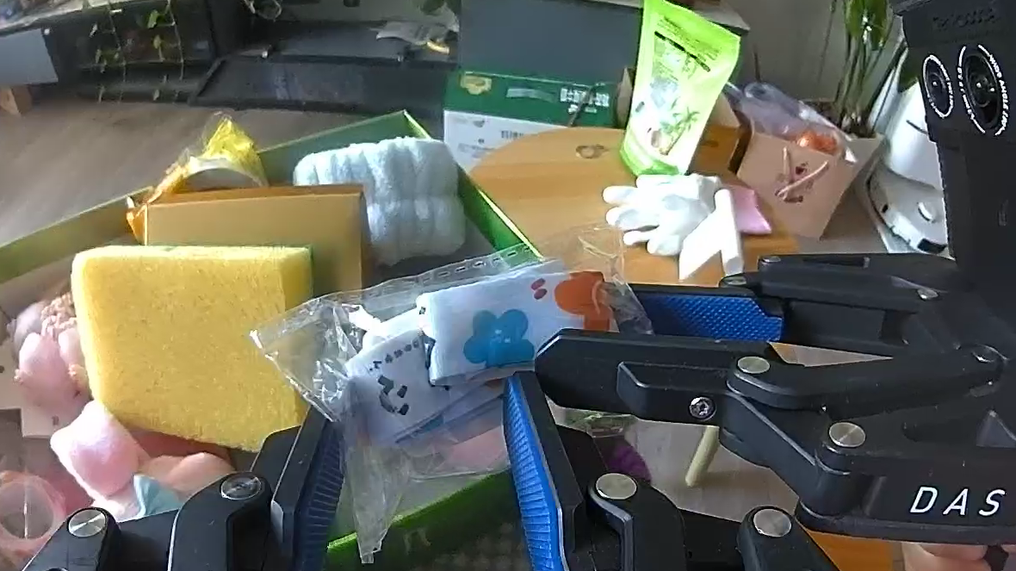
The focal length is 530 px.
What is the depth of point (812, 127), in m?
0.986
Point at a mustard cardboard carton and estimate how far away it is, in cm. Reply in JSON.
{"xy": [267, 221], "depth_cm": 20.1}
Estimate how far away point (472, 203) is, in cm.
25.0
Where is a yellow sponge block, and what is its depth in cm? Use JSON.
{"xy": [189, 333], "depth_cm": 16.0}
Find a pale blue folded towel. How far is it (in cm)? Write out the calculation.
Position in the image: (405, 195)
Edges: (370, 142), (389, 265)
Size in the image = √((389 - 370)² + (265 - 142)²) = 124 px
True size ≈ 5.7 cm
Distance from the camera = focal length × true size / size in the image = 530 × 5.7 / 124 = 24.4 cm
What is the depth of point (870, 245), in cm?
106.1
